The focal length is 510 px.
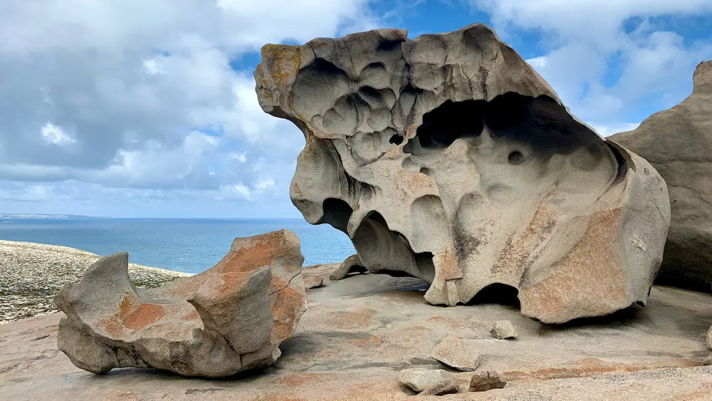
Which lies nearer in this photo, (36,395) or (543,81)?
(36,395)

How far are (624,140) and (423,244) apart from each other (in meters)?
3.34

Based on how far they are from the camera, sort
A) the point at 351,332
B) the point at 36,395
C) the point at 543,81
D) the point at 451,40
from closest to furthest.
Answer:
the point at 36,395
the point at 351,332
the point at 543,81
the point at 451,40

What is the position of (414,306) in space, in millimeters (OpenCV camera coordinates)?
(709, 1286, 6250)

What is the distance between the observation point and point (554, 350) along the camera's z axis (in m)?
4.53

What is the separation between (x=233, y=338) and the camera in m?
3.60

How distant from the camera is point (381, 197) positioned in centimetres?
697

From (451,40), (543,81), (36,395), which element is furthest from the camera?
(451,40)

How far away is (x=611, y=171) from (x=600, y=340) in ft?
7.09

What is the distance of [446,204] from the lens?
679 centimetres

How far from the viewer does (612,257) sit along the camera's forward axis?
518 centimetres

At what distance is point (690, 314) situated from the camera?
583 centimetres

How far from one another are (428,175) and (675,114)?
133 inches

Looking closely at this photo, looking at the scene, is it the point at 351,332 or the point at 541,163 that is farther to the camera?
the point at 541,163

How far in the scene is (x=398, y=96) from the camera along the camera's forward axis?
7.86 meters

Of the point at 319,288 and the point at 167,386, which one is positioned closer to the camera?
the point at 167,386

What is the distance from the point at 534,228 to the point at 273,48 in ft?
14.9

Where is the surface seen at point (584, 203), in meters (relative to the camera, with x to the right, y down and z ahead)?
(2.70, 0.03, 6.04)

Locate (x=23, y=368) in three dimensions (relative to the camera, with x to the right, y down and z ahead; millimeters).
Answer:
(-3117, 1578, 4805)

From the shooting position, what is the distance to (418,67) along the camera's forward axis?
25.1 feet

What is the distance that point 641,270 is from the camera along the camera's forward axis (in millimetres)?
5375

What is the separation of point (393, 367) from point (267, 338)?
1.05 meters

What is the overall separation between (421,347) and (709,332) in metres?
2.37
